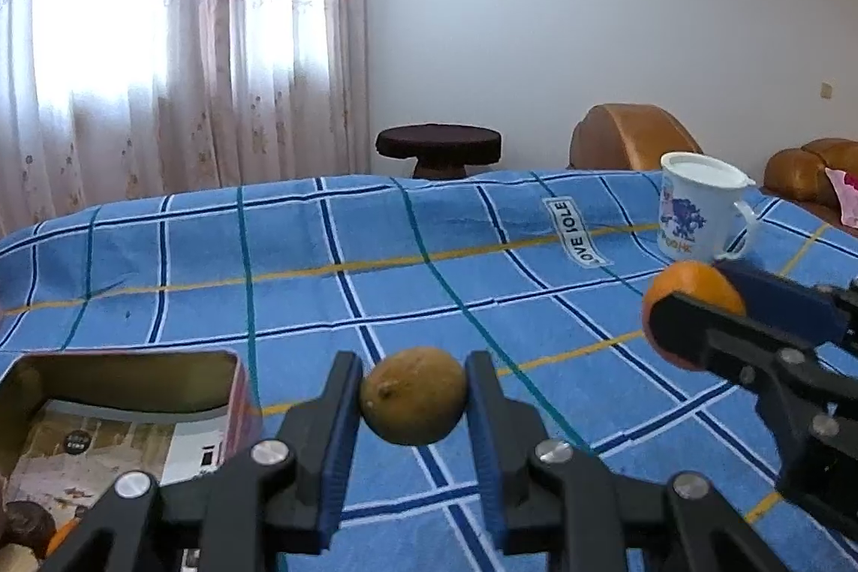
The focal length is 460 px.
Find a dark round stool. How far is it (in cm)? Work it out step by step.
Location: (438, 146)
Endpoints: (376, 152), (501, 152)
Apparent size = 501 - 376 = 125 px
True size ≈ 58.7 cm
Depth = focal length × true size / apparent size = 460 × 58.7 / 125 = 216.0 cm
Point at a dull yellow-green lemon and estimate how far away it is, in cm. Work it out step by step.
Location: (413, 395)
Endpoints: (413, 347), (413, 447)
Apparent size = 447 - 347 = 100 px
True size ≈ 2.4 cm
Depth = focal length × true size / apparent size = 460 × 2.4 / 100 = 11.0 cm
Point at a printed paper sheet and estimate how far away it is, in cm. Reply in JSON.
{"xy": [103, 450], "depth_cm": 19.0}
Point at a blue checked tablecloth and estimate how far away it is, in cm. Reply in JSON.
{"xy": [291, 278], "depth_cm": 37.6}
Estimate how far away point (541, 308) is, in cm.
33.6
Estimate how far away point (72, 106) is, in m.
0.898
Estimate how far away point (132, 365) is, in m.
0.206
